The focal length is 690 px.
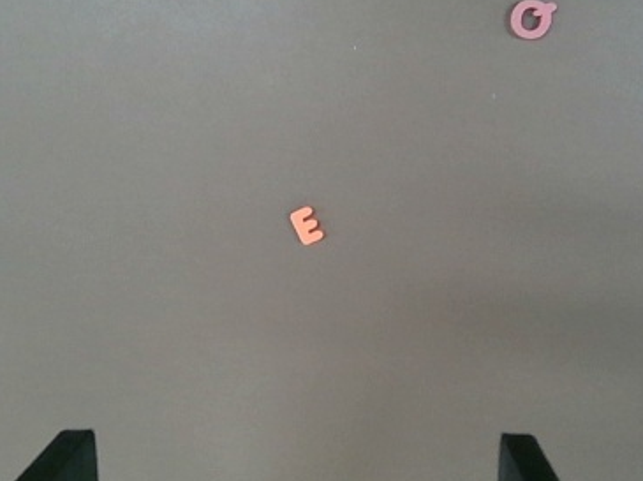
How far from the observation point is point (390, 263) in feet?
2.04

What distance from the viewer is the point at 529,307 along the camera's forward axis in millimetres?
620

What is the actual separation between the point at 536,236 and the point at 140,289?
0.37 meters

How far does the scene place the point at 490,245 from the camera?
2.003 ft

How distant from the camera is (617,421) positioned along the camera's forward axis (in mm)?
638

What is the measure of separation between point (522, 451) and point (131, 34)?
1.807 feet

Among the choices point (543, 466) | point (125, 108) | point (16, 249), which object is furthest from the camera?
point (16, 249)

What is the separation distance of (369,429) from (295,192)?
9.39 inches

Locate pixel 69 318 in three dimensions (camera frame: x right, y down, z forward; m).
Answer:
(-0.241, 0.074, 0.663)

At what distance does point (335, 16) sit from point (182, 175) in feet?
0.64

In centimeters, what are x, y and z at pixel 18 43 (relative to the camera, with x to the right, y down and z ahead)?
(-27.0, -17.6, 60.7)

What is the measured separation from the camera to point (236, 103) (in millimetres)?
602

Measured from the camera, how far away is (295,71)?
591mm

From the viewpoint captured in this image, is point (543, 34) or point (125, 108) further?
point (125, 108)

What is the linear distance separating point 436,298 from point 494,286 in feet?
0.18

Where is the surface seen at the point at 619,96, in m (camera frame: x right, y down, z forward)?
(0.256, -0.124, 0.572)

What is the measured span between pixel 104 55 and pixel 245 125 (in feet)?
0.46

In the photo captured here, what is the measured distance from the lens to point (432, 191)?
0.60 meters

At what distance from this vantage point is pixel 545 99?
57.8cm

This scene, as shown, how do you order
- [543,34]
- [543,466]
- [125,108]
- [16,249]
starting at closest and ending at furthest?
[543,466] < [543,34] < [125,108] < [16,249]

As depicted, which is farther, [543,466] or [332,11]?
[332,11]

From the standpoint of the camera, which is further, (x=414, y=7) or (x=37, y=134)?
(x=37, y=134)

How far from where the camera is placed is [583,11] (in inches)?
22.02
